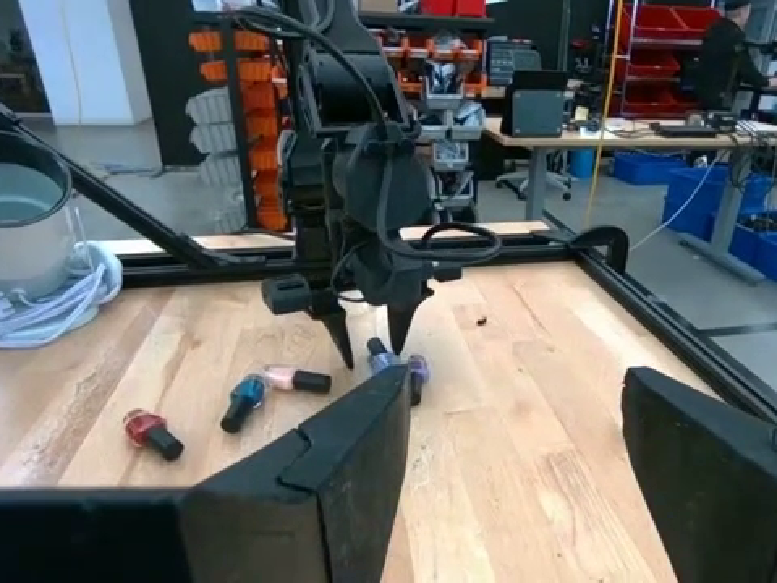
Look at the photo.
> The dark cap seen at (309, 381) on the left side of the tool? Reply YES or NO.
YES.
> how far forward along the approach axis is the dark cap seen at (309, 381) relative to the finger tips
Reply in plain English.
Only counting the approach direction, the dark cap seen at (309, 381) is forward of the fingertip plane by 309 millimeters.
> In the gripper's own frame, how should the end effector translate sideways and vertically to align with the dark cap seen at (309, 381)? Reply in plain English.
Aligning the claw with the dark cap seen at (309, 381) in the gripper's frame takes 145 millimeters to the left and 178 millimeters down.
